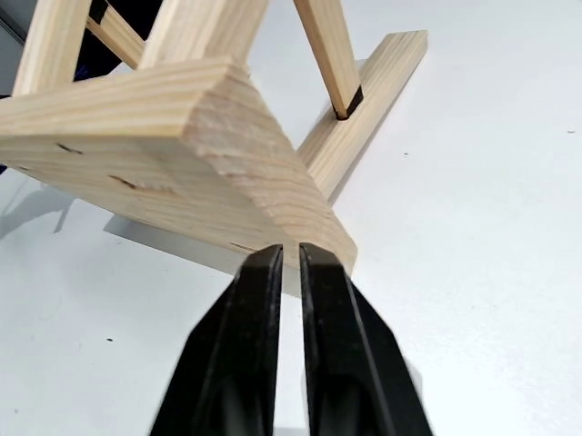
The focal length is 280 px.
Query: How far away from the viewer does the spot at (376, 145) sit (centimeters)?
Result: 21.7 centimeters
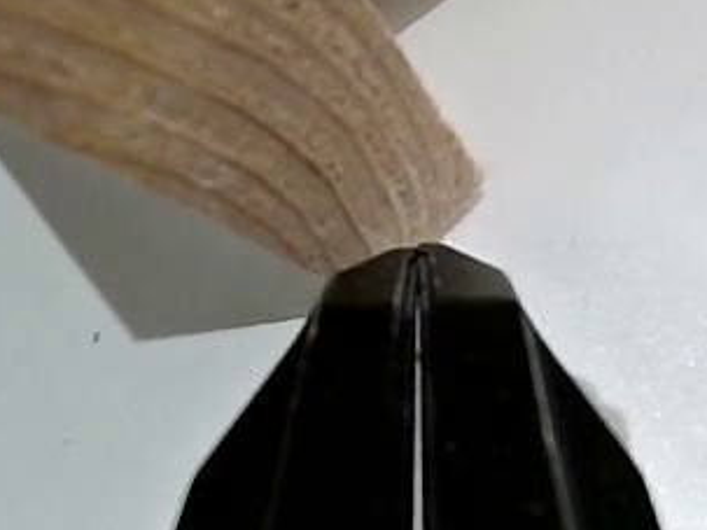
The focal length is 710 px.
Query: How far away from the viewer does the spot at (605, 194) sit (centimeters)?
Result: 10.3 centimeters
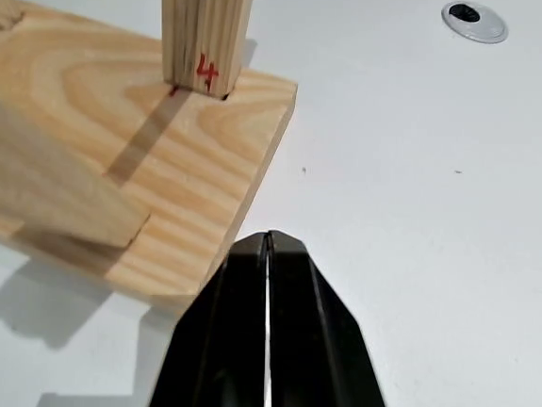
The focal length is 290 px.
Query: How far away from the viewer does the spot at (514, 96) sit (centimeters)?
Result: 21.6 centimeters
